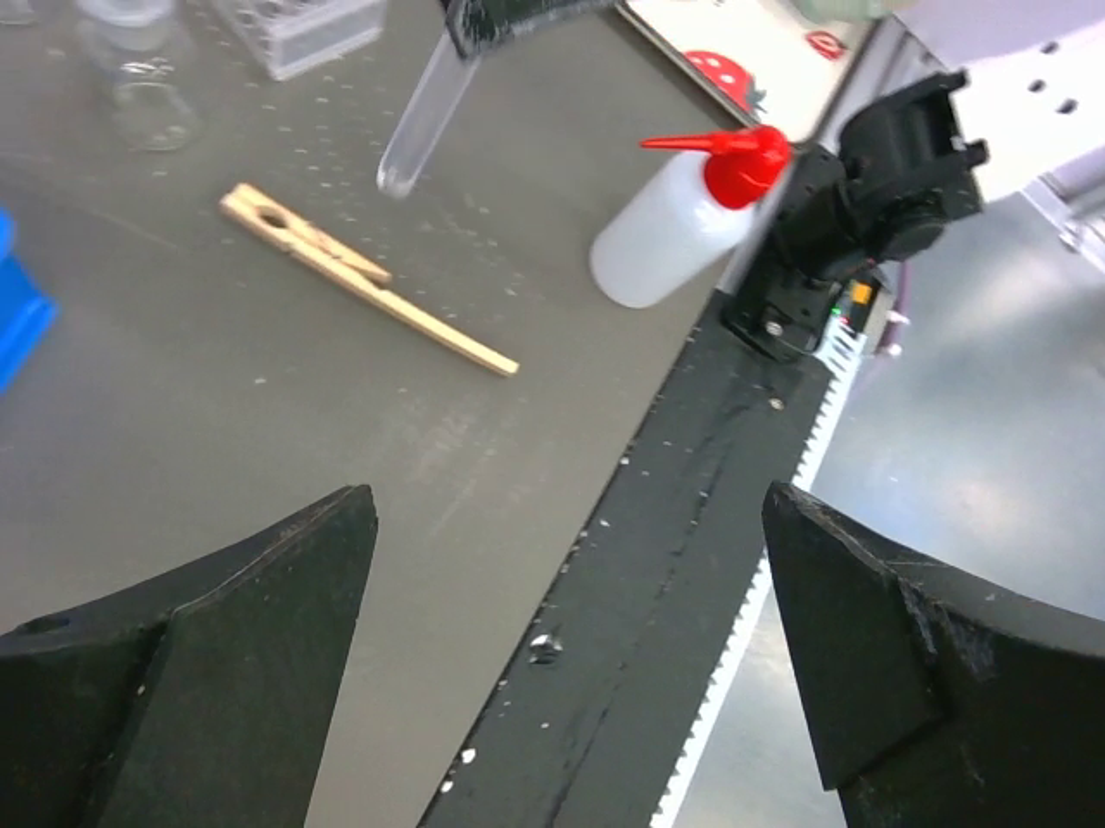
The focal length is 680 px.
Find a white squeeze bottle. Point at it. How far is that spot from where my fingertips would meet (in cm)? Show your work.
Where the fingertips would meet: pixel (565, 502), depth: about 14.9 cm
White squeeze bottle: pixel (688, 216), depth: about 35.7 cm
Ahead = object depth - fingertip depth = 35.7 - 14.9 = 20.8 cm
Right of the fingertips: about 6.6 cm
Down from the fingertips: about -12.4 cm
Distance = sqrt(ahead^2 + right^2 + down^2) = sqrt(20.8^2 + 6.6^2 + (-12.4)^2) = 25.1 cm
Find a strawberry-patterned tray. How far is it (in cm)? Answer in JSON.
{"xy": [772, 64], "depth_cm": 55.6}
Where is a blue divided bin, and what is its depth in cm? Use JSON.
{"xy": [28, 311], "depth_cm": 29.5}
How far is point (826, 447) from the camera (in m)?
0.49
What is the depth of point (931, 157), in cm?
37.6
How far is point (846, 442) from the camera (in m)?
0.50
